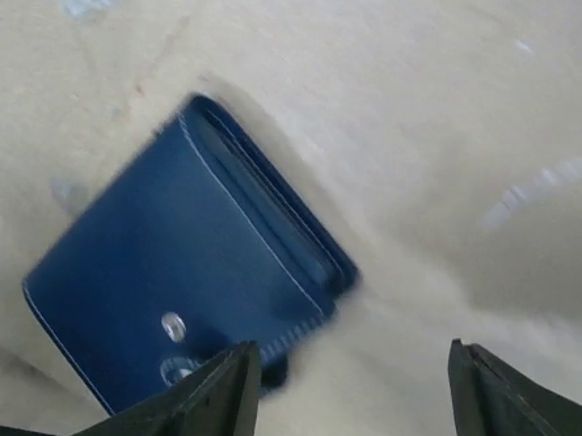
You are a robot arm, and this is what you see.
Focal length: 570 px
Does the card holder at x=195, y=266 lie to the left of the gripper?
yes
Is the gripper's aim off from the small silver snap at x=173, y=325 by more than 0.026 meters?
yes
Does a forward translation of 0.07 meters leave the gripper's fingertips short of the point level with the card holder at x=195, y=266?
no
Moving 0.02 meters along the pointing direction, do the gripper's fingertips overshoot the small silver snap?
no
